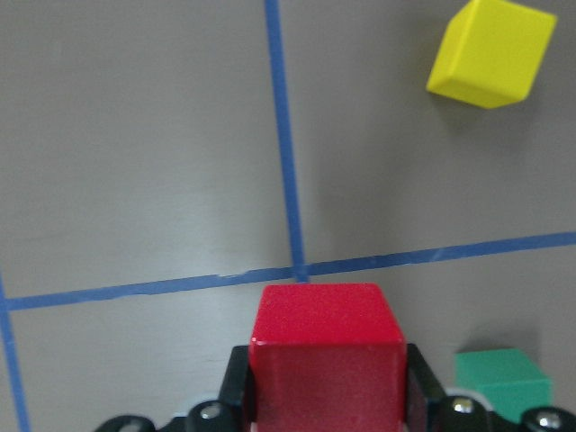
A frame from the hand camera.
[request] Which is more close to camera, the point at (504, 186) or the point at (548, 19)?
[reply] The point at (548, 19)
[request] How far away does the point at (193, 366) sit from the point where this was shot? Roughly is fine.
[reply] 32 cm
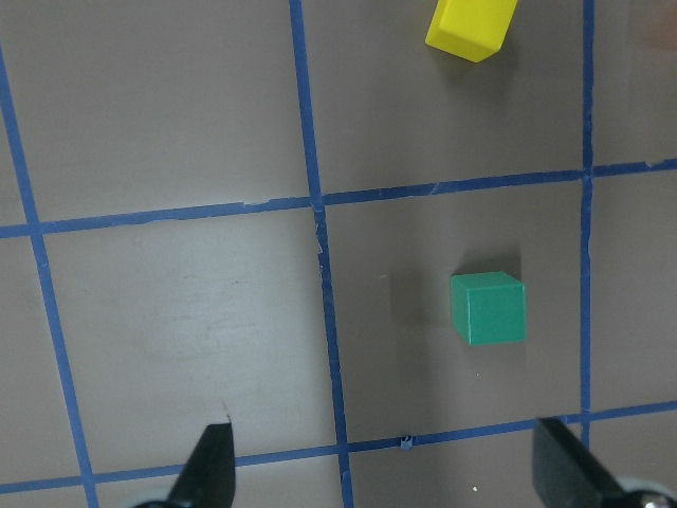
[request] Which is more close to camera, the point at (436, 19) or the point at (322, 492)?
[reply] The point at (436, 19)
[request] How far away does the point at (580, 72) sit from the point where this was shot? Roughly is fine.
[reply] 42 cm
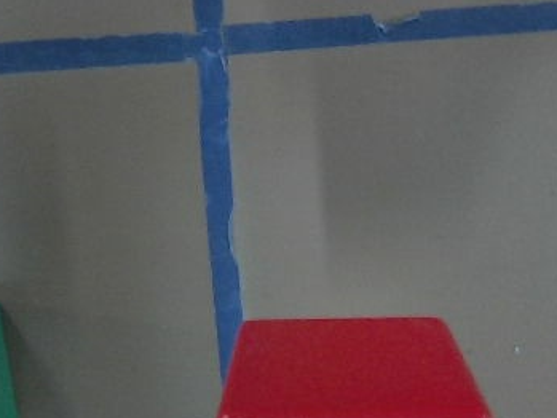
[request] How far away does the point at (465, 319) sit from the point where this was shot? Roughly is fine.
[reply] 28 cm
